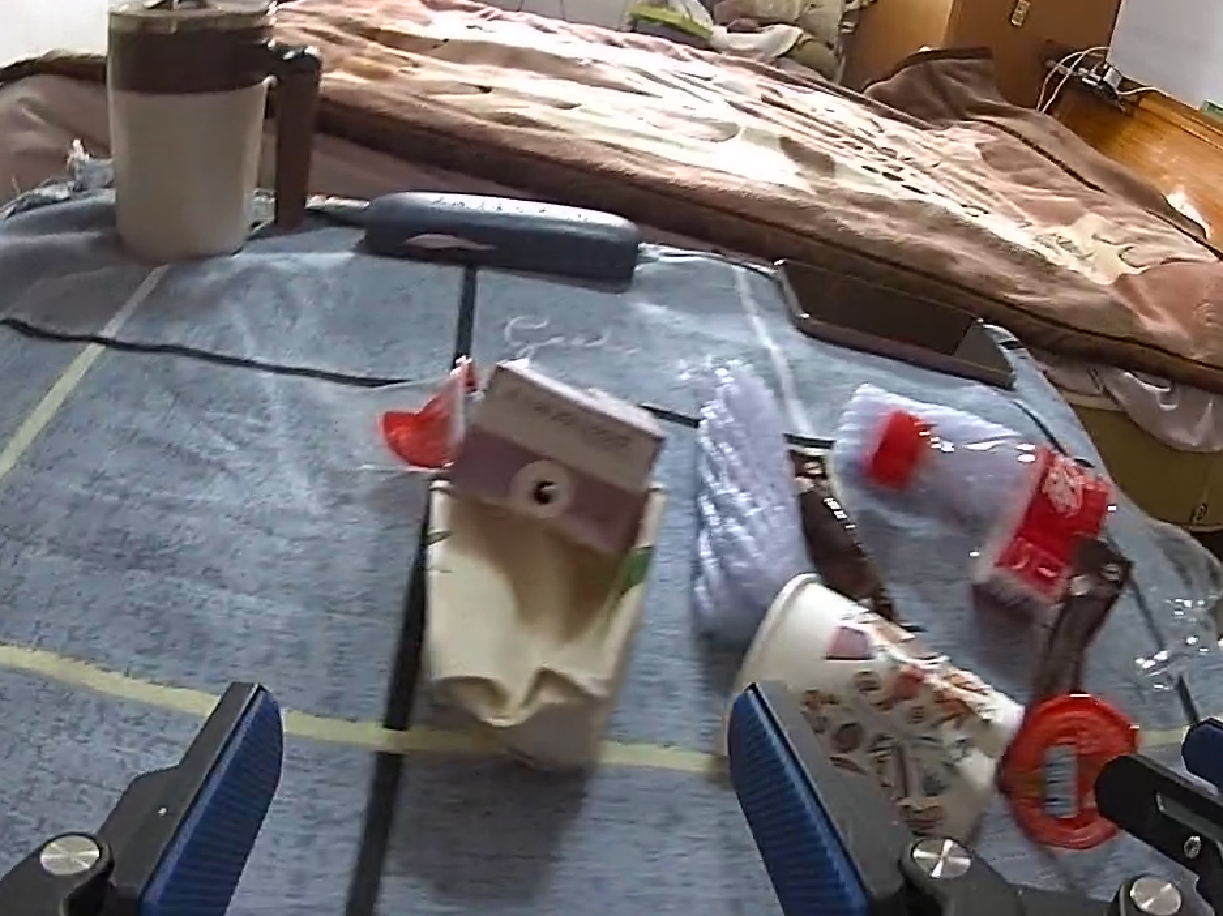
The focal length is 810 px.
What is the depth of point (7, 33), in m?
1.212
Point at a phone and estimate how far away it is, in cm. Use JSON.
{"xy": [835, 307], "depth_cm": 42.9}
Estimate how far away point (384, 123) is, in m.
0.673
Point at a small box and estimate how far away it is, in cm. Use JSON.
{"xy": [560, 454], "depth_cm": 20.9}
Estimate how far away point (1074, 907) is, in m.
0.065
